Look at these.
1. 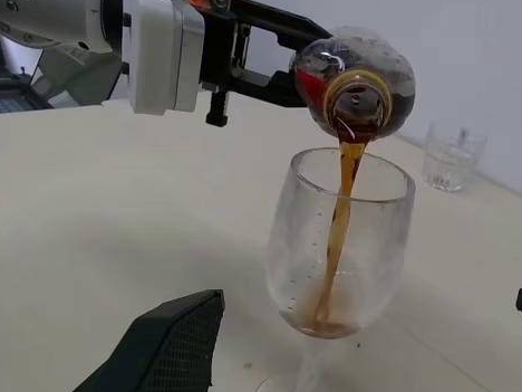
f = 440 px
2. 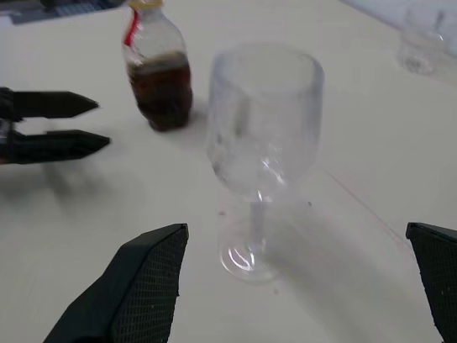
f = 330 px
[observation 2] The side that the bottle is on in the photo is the left.
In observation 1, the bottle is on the right.
